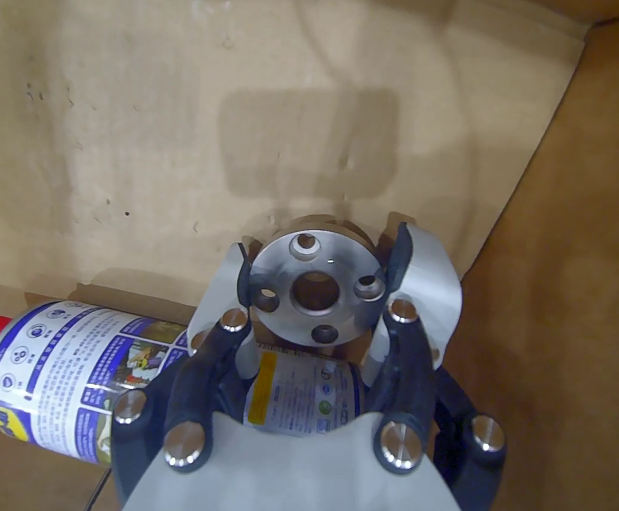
Input: distance camera the round metal flange at (316, 291)
[cm] A rough figure will do.
Output: 12 cm
Input: Could you estimate how far the surface at (63, 33) is from the camera in cm? A rough figure will do.
Output: 10 cm
Input: How far off is the round metal flange at (316, 291) from the surface at (63, 33) in cm? A rough figure will do.
Output: 14 cm
Input: If you stretched a string from the surface at (555, 35) straight to the surface at (576, 472), how long would it be in cm? A rough figure will do.
Output: 14 cm
Input: What's the range from the camera to the surface at (283, 106) in cm? A rough figure will do.
Output: 11 cm
Input: What's the z-distance of the surface at (555, 35) from the camera in cm? A rough figure will do.
Output: 9 cm
